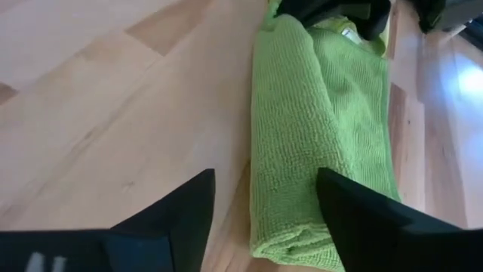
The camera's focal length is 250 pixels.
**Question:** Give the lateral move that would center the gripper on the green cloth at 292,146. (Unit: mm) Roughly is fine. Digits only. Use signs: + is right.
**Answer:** +15

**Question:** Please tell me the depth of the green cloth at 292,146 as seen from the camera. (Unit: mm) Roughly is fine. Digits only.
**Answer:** 125

